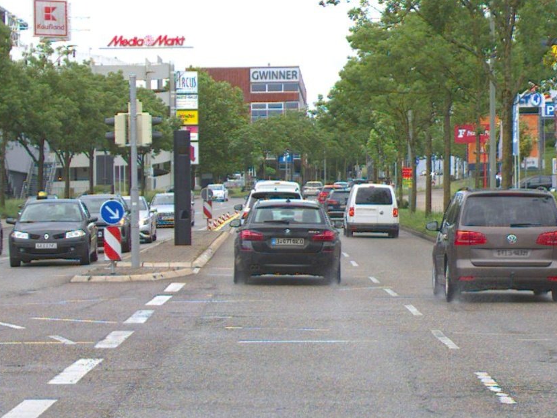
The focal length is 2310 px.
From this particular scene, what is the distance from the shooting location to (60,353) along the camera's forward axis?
69.7 ft

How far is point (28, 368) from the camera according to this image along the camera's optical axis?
19.4m

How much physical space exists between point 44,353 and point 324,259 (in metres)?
17.6

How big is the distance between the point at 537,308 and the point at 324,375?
10.3m

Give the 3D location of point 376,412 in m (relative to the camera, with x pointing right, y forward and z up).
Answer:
(0.67, 15.83, -1.39)

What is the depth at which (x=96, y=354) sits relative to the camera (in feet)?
69.6

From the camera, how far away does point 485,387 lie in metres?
17.9

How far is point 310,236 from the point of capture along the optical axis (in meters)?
38.4

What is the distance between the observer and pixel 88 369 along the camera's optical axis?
64.3ft

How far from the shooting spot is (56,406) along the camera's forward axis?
16049mm

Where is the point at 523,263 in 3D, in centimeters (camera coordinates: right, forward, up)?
(334, 3139, -73)

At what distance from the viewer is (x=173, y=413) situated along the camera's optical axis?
51.2 feet

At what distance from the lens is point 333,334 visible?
2418 cm

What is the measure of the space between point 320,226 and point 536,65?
31.8m

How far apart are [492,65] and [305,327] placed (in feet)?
147

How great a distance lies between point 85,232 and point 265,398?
33.2m

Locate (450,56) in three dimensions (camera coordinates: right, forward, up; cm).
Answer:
(515, 6879, 451)
